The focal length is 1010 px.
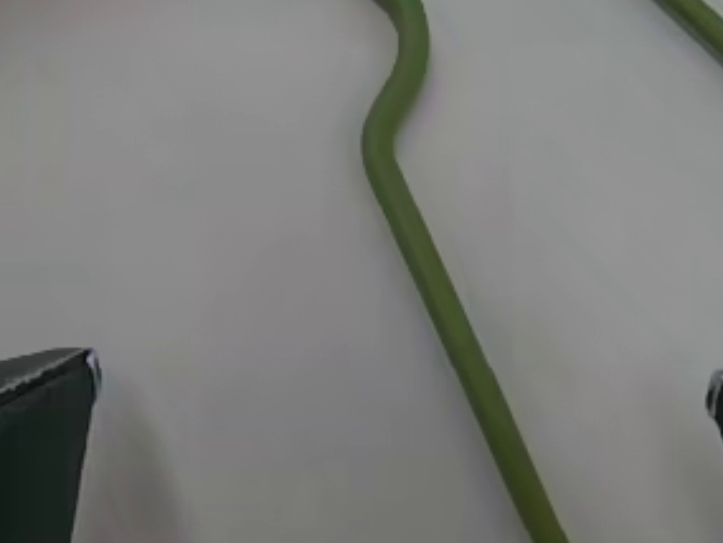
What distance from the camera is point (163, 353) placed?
118 millimetres

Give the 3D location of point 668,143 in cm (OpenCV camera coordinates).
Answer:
(4.0, -1.7, 13.3)

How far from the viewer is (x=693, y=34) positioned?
0.14 m

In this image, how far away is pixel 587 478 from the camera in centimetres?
11.3

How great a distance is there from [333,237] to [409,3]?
35 millimetres

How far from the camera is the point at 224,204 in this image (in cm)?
12.7

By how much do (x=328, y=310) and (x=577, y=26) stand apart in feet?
0.18

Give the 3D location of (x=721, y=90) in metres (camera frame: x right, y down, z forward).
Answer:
(0.048, -0.024, 0.137)

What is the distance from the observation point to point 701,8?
0.14 metres

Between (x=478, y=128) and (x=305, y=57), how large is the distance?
0.03 metres

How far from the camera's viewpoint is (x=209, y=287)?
12.2cm

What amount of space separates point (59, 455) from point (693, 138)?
0.09 metres

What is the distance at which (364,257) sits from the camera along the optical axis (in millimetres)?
125

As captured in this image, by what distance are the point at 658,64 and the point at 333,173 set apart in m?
0.05

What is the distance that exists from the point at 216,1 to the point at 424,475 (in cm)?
7.2

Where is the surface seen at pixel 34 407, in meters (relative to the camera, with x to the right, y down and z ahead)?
(-0.027, 0.011, 0.082)

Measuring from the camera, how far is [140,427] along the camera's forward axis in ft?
0.38

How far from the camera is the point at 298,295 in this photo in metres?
0.12
